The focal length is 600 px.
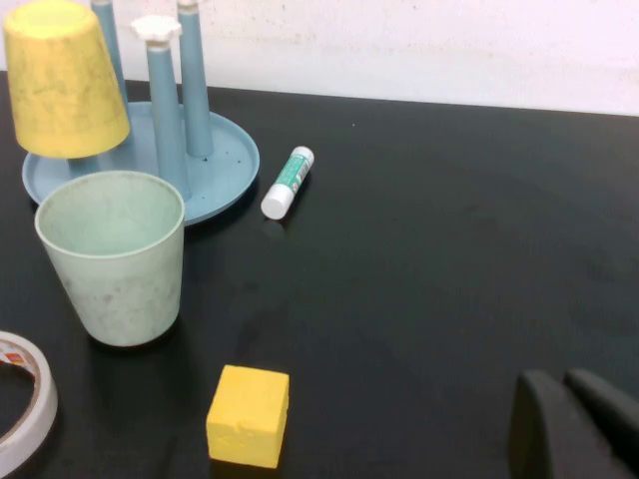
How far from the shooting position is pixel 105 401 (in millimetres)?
323

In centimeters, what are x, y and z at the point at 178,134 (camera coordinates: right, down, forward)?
(-9.4, -7.9, 42.5)

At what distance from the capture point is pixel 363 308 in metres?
0.39

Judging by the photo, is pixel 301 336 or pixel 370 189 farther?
pixel 370 189

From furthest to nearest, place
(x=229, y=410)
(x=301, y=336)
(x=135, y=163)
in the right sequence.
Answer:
(x=135, y=163)
(x=301, y=336)
(x=229, y=410)

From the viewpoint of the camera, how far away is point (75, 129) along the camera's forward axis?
38.9cm

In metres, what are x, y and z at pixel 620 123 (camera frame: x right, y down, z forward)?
(0.300, -0.120, 0.591)

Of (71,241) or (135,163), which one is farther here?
(135,163)

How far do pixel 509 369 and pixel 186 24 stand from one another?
317mm

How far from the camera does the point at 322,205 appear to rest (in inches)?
18.29

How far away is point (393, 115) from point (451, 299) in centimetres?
24.2

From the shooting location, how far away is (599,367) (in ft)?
1.19

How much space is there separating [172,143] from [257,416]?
0.22 metres

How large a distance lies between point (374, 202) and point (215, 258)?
5.39 inches

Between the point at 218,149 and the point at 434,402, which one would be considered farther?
the point at 218,149

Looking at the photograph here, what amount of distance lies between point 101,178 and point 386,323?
190mm

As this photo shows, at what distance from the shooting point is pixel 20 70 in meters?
0.37

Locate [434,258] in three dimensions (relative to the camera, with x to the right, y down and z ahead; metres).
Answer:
(0.087, 0.009, 0.425)

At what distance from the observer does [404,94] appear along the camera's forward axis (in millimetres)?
601

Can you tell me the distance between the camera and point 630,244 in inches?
17.73

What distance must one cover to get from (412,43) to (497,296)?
28.1cm

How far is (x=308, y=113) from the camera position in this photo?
22.40 inches

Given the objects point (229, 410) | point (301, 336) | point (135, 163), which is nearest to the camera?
point (229, 410)
